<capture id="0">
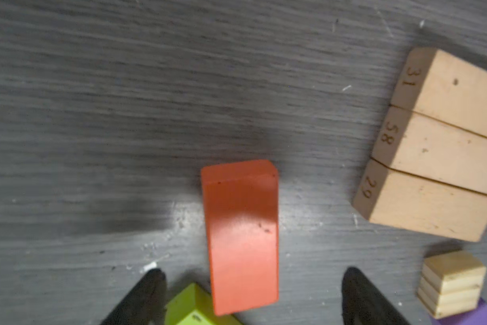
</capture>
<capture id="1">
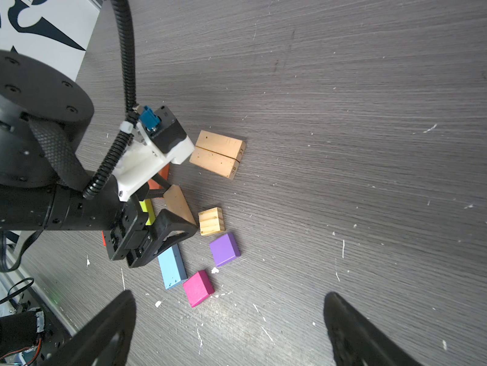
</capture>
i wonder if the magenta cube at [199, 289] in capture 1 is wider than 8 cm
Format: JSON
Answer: {"estimate": false}
